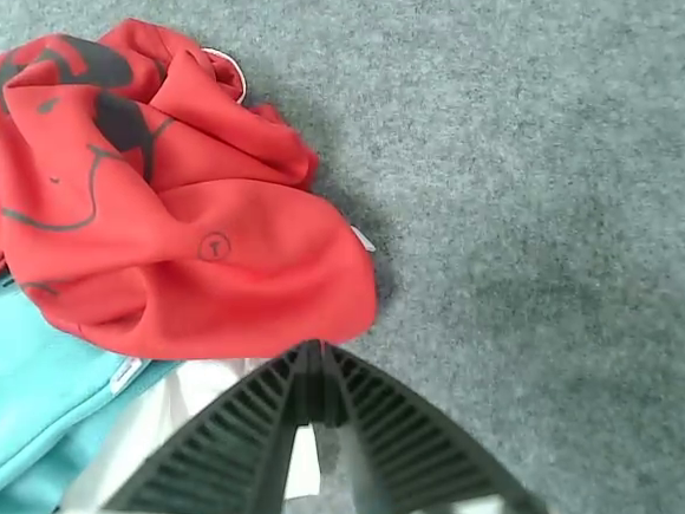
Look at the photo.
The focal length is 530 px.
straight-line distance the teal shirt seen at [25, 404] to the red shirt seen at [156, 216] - 88 mm
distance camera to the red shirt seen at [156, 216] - 173 mm
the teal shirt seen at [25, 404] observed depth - 193 mm
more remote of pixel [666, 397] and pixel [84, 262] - Pixel [666, 397]
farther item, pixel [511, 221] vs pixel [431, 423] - Pixel [511, 221]
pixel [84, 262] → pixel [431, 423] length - 135 mm
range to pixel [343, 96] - 277 mm
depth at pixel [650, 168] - 244 mm
